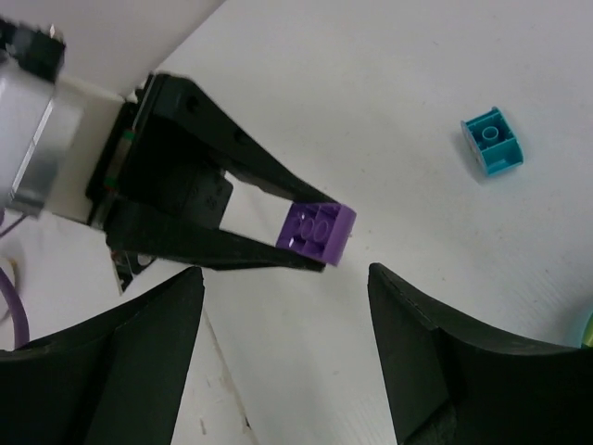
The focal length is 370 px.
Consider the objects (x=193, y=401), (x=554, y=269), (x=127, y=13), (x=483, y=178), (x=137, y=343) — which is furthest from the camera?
(x=127, y=13)

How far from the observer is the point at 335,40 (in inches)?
19.98

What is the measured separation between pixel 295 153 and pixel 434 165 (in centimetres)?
17.6

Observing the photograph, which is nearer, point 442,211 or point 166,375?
point 166,375

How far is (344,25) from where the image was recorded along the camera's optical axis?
1.670ft

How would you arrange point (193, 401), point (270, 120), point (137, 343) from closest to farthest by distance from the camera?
point (137, 343) < point (193, 401) < point (270, 120)

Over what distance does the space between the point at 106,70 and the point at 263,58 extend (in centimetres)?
33.3

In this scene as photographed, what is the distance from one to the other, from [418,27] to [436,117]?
0.136m

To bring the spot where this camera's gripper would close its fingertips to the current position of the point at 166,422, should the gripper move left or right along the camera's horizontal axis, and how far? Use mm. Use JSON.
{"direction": "left", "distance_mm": 33}

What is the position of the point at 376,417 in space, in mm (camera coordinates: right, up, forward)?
(72, -177, 335)

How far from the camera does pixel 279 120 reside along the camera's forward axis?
0.508 metres

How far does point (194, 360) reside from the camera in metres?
0.446

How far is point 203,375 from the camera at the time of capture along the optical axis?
0.433 meters

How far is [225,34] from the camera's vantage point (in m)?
0.630

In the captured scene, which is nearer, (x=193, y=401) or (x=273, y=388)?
(x=273, y=388)

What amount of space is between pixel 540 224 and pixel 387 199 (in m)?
0.143

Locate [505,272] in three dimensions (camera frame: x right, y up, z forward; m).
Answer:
(0.185, -0.042, 0.325)

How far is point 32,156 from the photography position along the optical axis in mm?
119

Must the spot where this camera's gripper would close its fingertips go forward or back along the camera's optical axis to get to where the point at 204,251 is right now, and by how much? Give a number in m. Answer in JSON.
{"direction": "forward", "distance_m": 0.037}

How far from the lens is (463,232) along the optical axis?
0.352 m

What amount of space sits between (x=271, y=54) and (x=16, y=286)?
24.72 inches

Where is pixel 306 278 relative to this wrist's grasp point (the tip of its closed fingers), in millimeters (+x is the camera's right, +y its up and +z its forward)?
(14, -41, 264)

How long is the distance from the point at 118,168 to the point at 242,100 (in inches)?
16.75

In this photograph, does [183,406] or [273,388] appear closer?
[273,388]

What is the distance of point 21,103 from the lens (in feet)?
0.369

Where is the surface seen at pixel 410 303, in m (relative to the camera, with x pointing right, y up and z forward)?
(0.030, -0.021, 0.098)

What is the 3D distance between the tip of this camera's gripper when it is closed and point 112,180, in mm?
88
